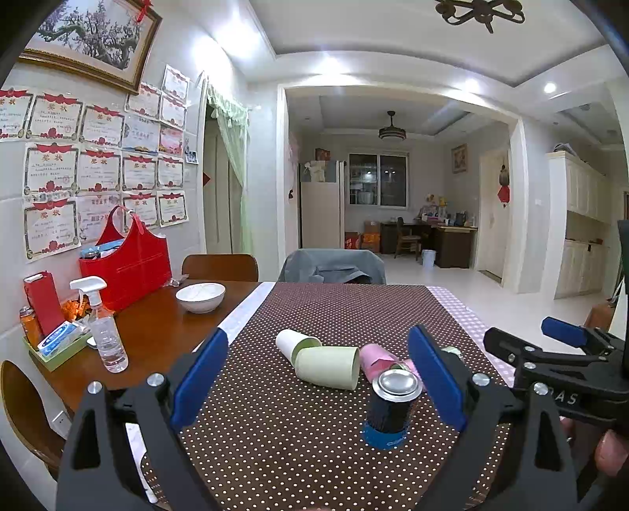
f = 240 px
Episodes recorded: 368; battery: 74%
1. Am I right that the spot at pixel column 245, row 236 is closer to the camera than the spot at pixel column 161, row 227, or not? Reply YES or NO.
NO
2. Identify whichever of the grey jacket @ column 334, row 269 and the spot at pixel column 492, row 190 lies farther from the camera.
the spot at pixel column 492, row 190
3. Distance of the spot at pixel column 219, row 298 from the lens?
approximately 70.2 centimeters
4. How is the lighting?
The room is brightly lit, with ceiling lights glowing overhead.
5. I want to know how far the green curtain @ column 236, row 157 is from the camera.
approximately 206.8 centimeters
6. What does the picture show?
A home dining area with cups and a can on a polka-dot tablecloth, seen between two gripper arms with blue pads, with certificates on the wall and another room behind.
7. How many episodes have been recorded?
368 episodes
